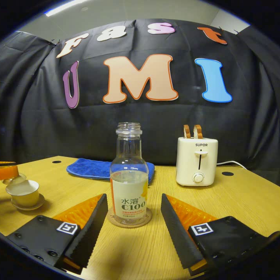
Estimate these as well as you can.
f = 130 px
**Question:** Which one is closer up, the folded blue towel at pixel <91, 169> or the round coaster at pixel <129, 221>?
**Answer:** round coaster

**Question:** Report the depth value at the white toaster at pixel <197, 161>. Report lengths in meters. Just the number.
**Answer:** 0.315

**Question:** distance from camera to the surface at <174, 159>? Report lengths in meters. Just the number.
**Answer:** 0.566

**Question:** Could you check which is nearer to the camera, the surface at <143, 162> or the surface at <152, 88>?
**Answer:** surface at <143, 162>

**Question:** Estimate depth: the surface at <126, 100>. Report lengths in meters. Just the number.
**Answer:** 0.583

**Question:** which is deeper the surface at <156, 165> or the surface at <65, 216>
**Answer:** surface at <156, 165>

